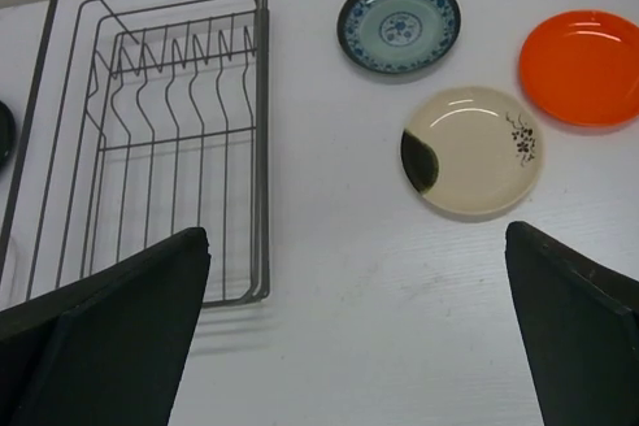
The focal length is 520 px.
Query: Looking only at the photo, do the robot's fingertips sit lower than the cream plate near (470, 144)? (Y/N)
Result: Y
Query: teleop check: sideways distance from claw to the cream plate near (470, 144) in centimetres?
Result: 11.2 cm right
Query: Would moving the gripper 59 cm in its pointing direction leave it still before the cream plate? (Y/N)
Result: N
